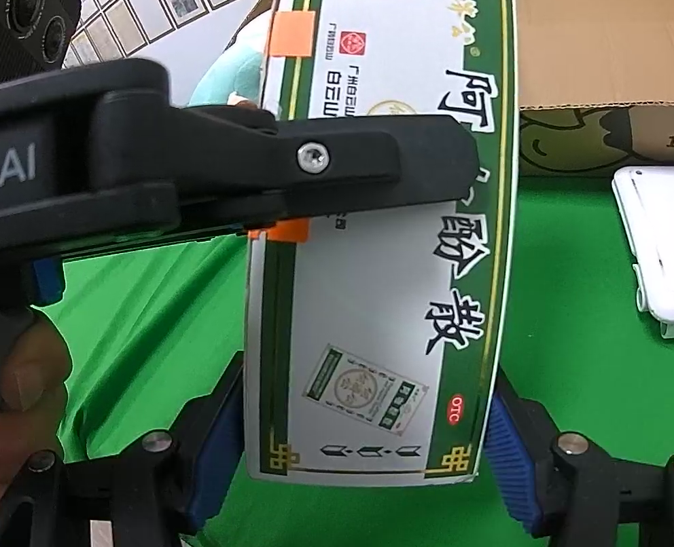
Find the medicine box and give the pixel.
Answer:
(388, 218)

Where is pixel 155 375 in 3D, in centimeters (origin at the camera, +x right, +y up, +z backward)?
(-11.8, -6.7, -24.8)

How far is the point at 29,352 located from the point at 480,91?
5.53 inches

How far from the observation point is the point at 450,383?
0.10 metres

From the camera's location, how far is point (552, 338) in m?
0.17

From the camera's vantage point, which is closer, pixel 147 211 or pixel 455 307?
pixel 147 211

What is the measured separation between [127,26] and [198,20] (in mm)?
526

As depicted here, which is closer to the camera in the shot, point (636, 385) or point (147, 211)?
point (147, 211)

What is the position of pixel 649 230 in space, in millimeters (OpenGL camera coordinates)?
(143, 18, -152)

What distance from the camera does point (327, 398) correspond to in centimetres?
9.8

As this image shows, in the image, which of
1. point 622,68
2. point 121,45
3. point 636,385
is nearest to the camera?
point 636,385

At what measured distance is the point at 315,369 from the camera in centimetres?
9.8

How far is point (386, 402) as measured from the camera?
0.10 meters

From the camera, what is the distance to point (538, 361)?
164 mm

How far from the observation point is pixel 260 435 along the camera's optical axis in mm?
99

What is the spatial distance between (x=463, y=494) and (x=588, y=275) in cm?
12.1

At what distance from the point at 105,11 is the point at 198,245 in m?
2.19

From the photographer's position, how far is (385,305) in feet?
0.32
